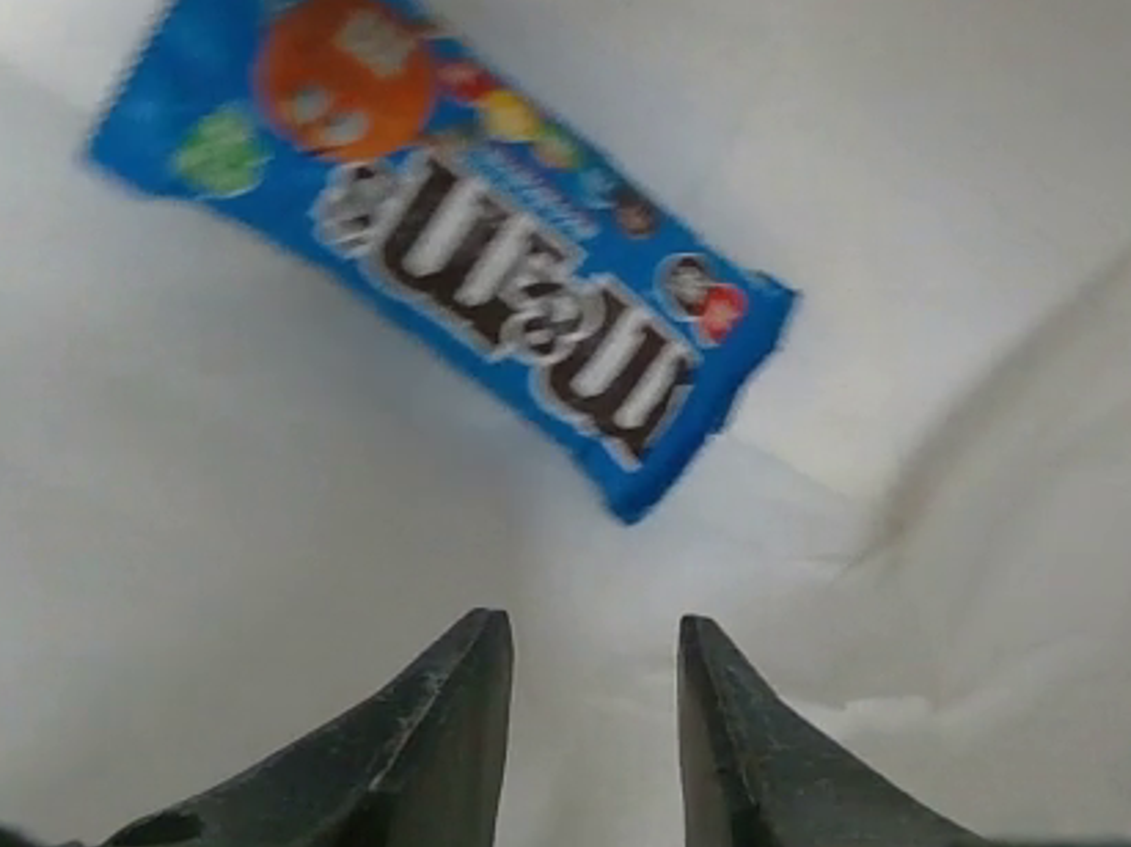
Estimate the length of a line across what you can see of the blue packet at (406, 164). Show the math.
Physical size ≈ 12.7 cm
Endpoints: (171, 5), (738, 389)
Size in the image = sqrt((738 - 171)^2 + (389 - 5)^2) = 685 px
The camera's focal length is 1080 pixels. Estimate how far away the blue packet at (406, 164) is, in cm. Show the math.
Depth = focal length * physical size / size in the image = 1080 * 12.7 / 685 = 20.0 cm
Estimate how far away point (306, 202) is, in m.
0.195
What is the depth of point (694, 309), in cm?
22.3
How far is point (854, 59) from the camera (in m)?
0.292
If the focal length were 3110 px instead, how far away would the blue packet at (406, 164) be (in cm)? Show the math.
Depth = focal length * physical size / size in the image = 3110 * 12.7 / 685 = 57.7 cm
